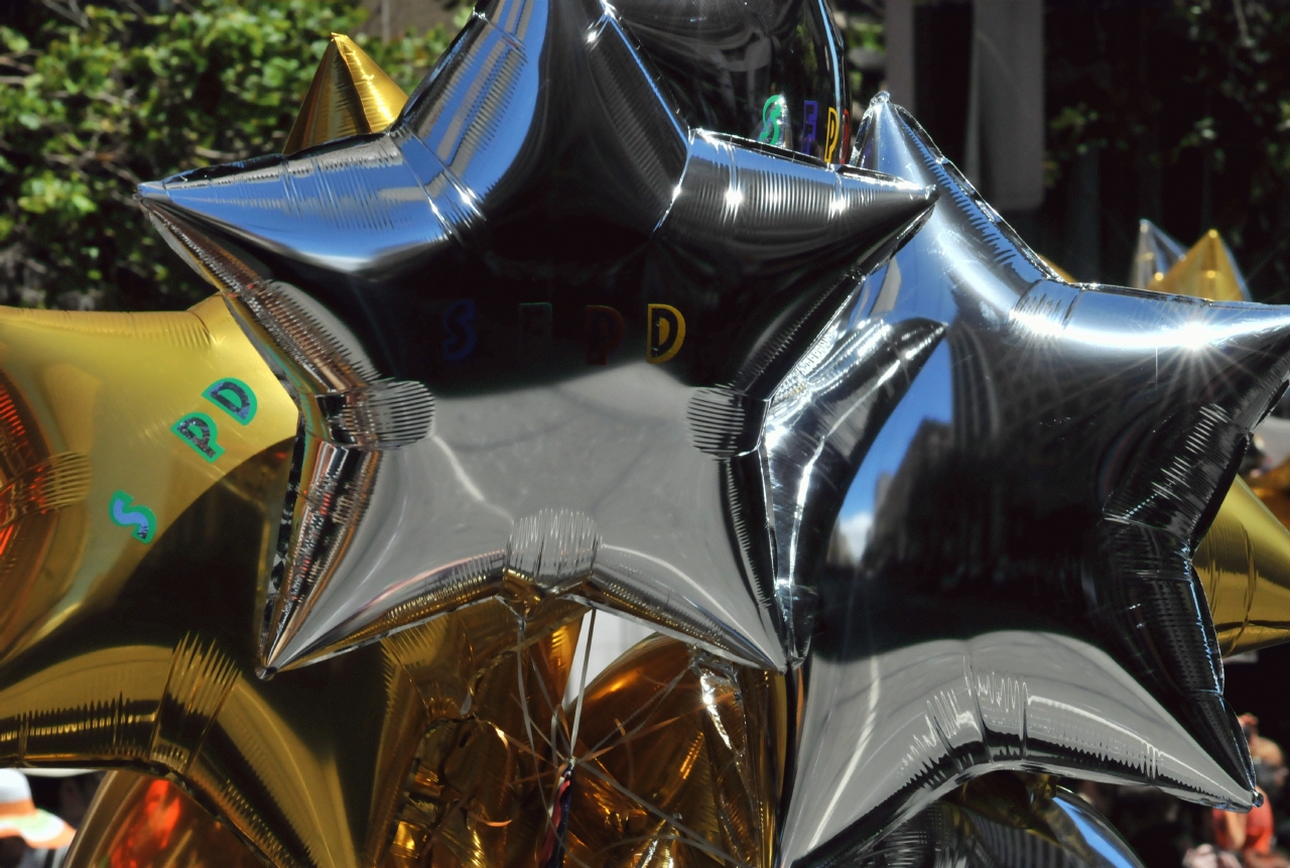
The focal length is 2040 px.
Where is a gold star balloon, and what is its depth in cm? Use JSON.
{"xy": [1203, 272], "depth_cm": 230.8}
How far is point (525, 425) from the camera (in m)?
1.216
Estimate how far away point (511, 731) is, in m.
1.446
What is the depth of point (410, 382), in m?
1.211
